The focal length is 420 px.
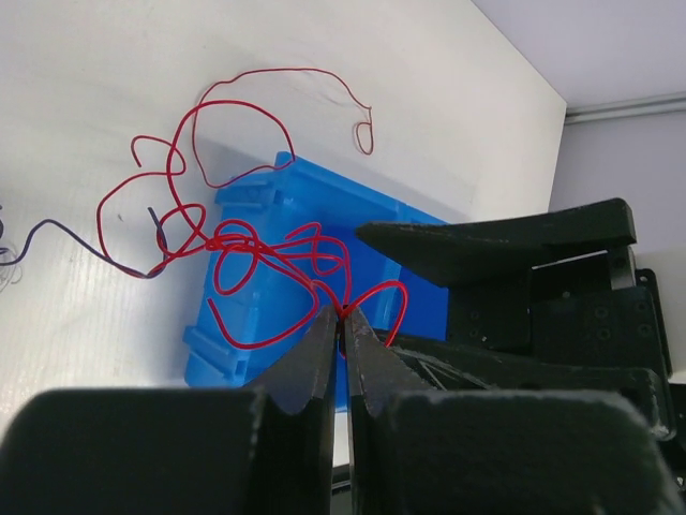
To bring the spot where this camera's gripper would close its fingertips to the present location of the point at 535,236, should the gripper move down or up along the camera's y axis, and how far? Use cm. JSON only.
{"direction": "up", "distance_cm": 3.0}

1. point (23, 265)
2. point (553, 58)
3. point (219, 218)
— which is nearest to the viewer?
point (23, 265)

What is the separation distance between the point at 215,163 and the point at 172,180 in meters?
0.046

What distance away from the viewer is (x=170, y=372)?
1.319ft

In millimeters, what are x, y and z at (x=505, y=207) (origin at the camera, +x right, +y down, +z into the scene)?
(296, -104, 777)

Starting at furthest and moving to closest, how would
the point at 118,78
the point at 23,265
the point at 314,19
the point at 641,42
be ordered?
the point at 641,42
the point at 314,19
the point at 118,78
the point at 23,265

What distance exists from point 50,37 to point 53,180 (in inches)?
4.17

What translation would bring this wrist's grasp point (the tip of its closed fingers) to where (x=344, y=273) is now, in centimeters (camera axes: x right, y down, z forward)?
(0.1, -0.7, 31.3)

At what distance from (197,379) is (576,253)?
0.324 meters

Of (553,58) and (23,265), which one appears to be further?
(553,58)

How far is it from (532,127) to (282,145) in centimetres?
57.4

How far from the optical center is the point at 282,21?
1.423 feet

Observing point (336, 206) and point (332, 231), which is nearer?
point (336, 206)

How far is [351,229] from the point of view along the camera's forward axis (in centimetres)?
46.6

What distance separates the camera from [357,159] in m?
0.525

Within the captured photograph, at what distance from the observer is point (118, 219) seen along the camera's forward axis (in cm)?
35.6

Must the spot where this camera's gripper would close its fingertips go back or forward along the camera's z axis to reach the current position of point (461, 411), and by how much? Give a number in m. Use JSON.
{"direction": "back", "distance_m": 0.118}

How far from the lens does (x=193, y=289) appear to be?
0.407m

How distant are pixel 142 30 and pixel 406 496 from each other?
423mm

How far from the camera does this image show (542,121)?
83.5 centimetres

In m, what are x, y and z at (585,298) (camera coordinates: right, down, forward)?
(0.110, 0.016, 0.190)

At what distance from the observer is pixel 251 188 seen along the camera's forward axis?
0.353 metres

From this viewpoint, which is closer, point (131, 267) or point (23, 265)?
point (23, 265)

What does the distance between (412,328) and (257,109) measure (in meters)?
0.334

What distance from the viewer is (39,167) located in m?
0.316

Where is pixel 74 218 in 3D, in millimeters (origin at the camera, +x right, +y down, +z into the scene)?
(-218, -37, 335)

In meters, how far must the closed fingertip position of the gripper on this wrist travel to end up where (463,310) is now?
0.112
